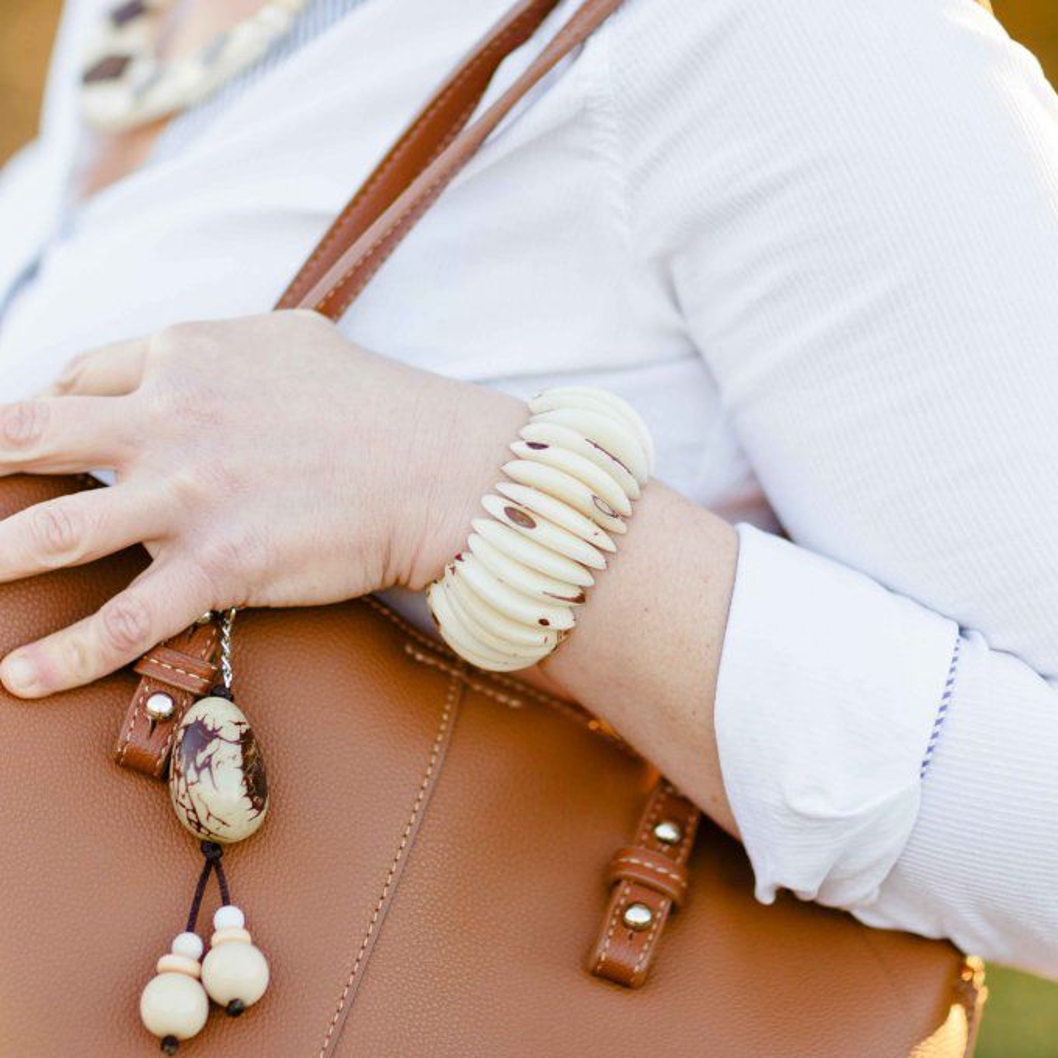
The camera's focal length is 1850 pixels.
Q: How far back from the lens is the bag charm?
a. 5.8 in
b. 19.2 in
c. 10.6 in
A: b. 19.2 in
Q: Distance between the beaded bracelet at pixel column 545, row 529 and the sleeve cuff at pixel column 825, row 718 please
a. 3.6 in
b. 2.2 in
A: a. 3.6 in
Q: How far is the teardrop bead pendant from me, looking through this camera?
a. 19.1 in
b. 40.6 in
A: a. 19.1 in
Q: Distance of the sleeve cuff from the lens?
a. 9.1 in
b. 19.6 in
c. 4.2 in
d. 42.4 in
A: b. 19.6 in
Q: 10 in — is the beaded bracelet closer than that to the camera?
a. No
b. Yes
A: a. No
Q: Which is the more faraway one, the round cream bead at pixel column 175, row 1005 or the point at column 206, row 7?
a. the round cream bead at pixel column 175, row 1005
b. the point at column 206, row 7
A: b. the point at column 206, row 7
Q: How much distance lies between the point at column 206, row 7 and the bag charm at pixel column 218, row 822, point to point?
a. 12.1 in
b. 6.3 in
c. 23.4 in
d. 3.3 in
A: a. 12.1 in
